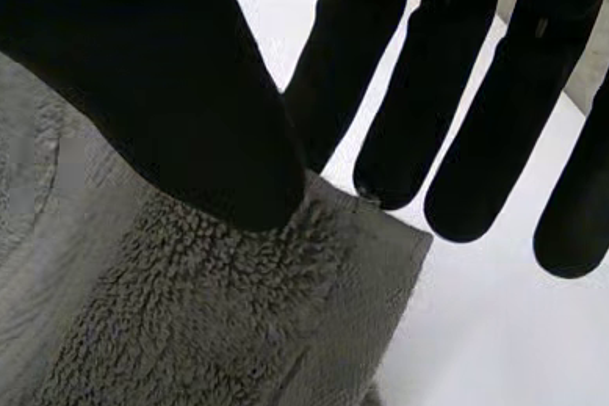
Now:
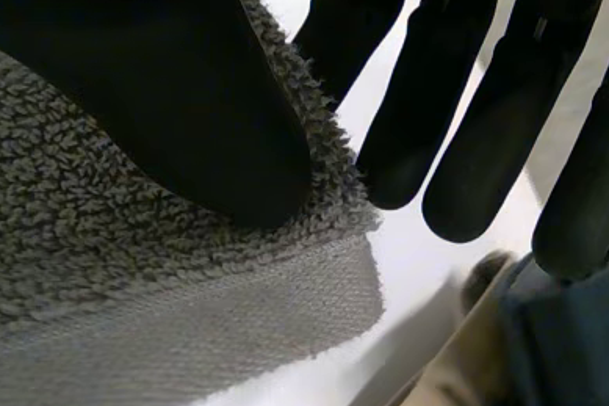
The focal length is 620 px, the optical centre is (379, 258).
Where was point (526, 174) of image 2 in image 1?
out of view
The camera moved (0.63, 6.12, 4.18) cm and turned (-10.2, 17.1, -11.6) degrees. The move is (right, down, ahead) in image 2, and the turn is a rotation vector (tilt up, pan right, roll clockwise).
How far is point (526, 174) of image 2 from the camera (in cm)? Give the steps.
Match in image 1: out of view, so can't triangulate
Estimated depth ≈ 59.7 cm
